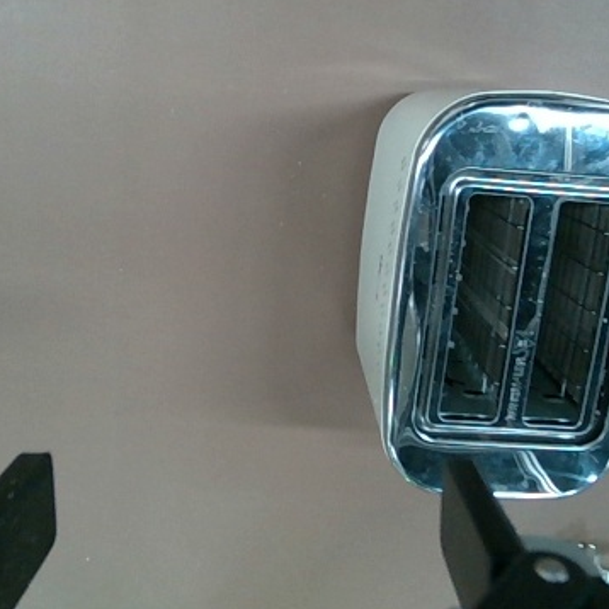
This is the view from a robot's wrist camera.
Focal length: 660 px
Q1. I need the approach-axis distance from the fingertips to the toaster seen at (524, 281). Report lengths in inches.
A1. 8.4 in

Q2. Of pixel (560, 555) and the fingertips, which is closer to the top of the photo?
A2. the fingertips

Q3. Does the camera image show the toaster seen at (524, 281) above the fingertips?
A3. yes

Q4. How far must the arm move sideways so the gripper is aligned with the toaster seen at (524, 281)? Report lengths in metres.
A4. right 0.143 m

